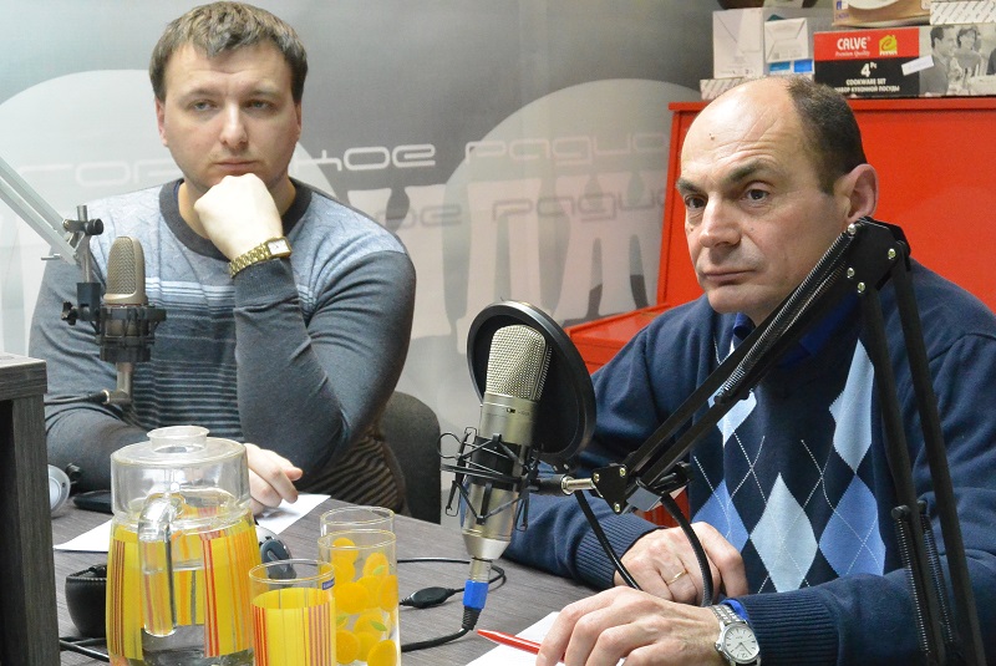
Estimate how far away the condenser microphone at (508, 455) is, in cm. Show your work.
Opposite edges: (518, 301), (469, 625)
Actual size across the view ≈ 29.1 cm
Size in pixels = √((518 − 469)² + (625 − 301)²) = 328 px
Focal length ≈ 2040 px
Distance from the camera = focal length × actual size / size in pixels = 2040 × 29.1 / 328 = 181.0 cm
